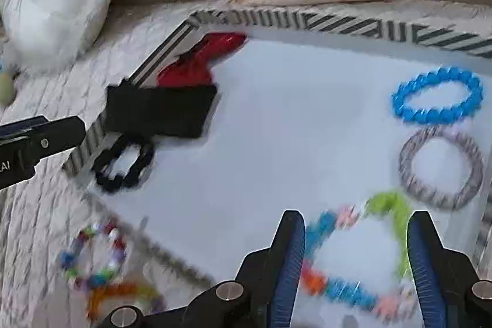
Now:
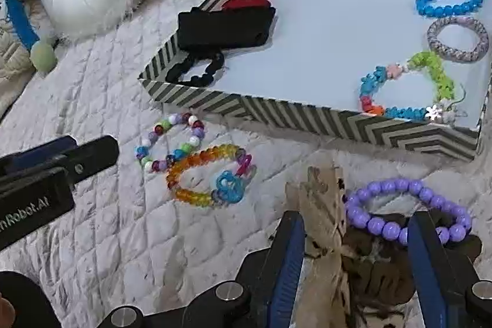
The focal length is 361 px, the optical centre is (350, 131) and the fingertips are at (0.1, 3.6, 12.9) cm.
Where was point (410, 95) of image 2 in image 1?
[363, 260]
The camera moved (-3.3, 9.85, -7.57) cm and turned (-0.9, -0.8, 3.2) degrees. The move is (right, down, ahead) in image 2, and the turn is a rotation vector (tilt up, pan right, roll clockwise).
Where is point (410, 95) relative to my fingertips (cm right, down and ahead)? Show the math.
Same point in image 1: (363, 260)
Lens distortion: small
Corrected for the turn = (363, 260) rotated by (0.9, 0.8, -3.2) degrees = (375, 253)
Parallax in y = 253 - 95 = 158 px
Pixels from centre = 253 - 131 = 122 px
Depth = (focal length * move down - pixels from centre * move ahead) / parallax = (361 * 9.85 - 122 * (-7.57)) / 158 = (3555.85 - (-923.54)) / 158 = 4479.39 / 158 = 28.4 cm
Right of the camera = (x - centre x) * depth / focal length = (410 - 350) * 28.4 / 361 = 4.7 cm
Down from the camera = (y - centre y) * depth / focal length = (95 - 131) * 28.4 / 361 = -2.8 cm
Offset = (right, down, depth) - fingertips = (4.7, -2.8, 28.4) - (0.1, 3.6, 12.9) = (4.6, -6.4, 15.5) cm
Is that point where the fingertips would close? no
